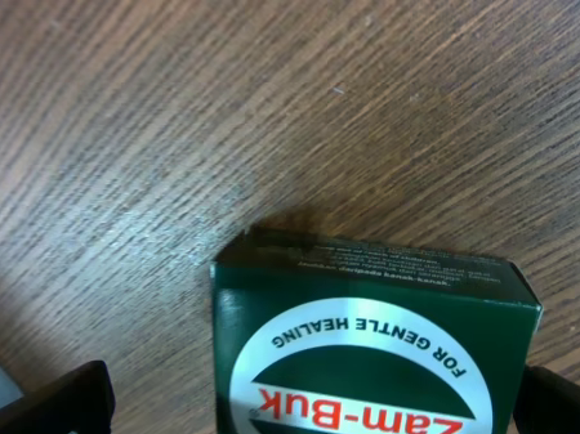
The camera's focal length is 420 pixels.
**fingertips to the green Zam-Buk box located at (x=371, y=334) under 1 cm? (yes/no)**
No

